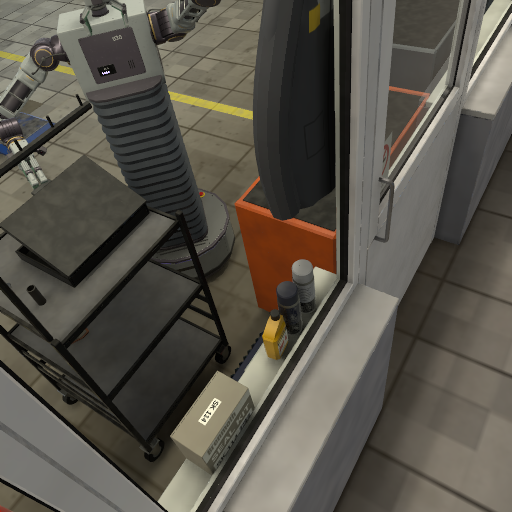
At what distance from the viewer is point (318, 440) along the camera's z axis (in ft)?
4.154

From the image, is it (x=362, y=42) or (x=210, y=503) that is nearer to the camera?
(x=362, y=42)

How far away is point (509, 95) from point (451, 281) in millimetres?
956

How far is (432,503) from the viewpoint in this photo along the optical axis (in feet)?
6.183

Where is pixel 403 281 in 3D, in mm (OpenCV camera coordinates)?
(727, 126, 2358)

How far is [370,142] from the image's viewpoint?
1.198 m

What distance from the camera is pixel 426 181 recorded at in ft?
6.543

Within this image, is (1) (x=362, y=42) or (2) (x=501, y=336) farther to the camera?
(2) (x=501, y=336)

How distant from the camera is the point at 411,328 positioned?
239.7 centimetres

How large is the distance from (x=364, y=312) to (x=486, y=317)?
119.9cm

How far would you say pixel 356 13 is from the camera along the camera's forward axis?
90.5 centimetres

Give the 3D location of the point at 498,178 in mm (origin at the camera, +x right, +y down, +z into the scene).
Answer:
(1519, -485, 2996)

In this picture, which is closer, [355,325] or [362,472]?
[355,325]

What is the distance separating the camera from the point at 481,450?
198.6cm

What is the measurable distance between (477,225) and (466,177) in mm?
528

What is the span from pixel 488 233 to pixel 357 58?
2.098 meters

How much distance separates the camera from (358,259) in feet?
4.863

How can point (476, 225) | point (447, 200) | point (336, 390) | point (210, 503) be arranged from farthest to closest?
point (476, 225) > point (447, 200) > point (336, 390) > point (210, 503)

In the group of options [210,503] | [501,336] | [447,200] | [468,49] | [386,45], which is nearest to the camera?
[386,45]

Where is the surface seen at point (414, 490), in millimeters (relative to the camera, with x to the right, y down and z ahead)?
(637, 943, 1923)

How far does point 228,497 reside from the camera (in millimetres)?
1188

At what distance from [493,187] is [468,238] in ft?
1.555

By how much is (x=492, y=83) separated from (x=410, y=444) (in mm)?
1666
